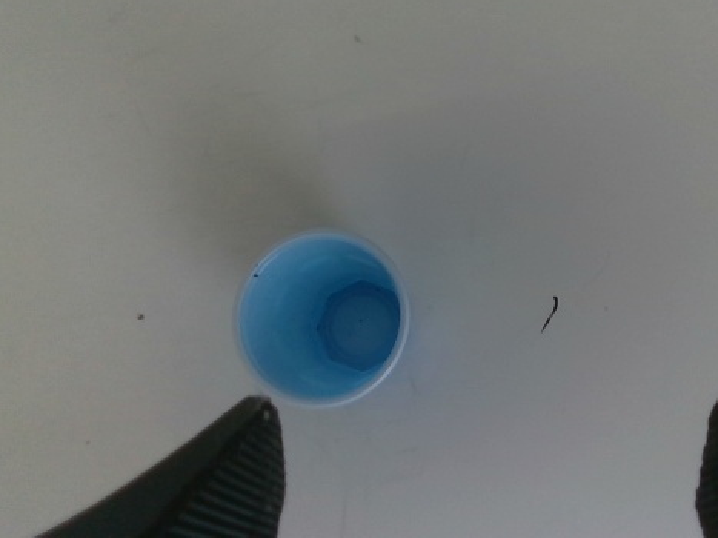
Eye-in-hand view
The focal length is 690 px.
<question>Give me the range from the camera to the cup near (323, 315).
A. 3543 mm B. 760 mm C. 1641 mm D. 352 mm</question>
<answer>D</answer>
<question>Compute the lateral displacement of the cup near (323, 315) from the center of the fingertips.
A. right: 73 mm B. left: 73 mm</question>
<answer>B</answer>
